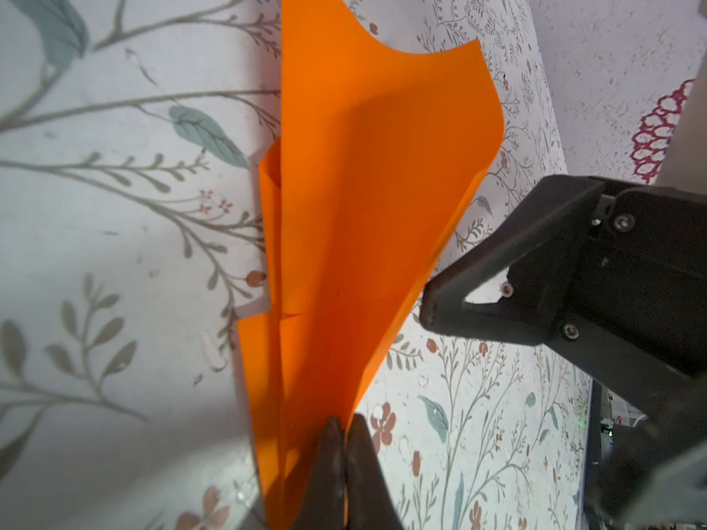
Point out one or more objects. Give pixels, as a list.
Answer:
- paper plane (362, 206)

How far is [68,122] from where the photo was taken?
2.47 inches

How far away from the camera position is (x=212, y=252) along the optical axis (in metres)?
0.081

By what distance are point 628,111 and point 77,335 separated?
27.03 inches

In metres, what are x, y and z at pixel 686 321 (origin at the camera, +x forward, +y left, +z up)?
(0.098, -0.107, -0.017)

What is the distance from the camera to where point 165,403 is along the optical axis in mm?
70

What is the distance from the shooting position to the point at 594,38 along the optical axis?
459mm

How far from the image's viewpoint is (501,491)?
18.9cm

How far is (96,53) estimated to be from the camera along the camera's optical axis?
6.7 centimetres

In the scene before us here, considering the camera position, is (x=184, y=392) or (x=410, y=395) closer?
(x=184, y=392)

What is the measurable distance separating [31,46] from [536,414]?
1.091ft

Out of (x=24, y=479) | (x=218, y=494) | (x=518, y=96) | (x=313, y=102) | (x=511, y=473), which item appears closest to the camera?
(x=24, y=479)

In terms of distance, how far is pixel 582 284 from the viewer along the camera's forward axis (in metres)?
0.123

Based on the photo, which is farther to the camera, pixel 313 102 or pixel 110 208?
pixel 313 102

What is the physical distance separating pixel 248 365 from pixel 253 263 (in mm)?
28

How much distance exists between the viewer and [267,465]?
8.4cm

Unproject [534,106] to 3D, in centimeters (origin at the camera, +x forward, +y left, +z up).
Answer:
(38.0, -23.0, 19.0)

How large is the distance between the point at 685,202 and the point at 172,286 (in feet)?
0.486
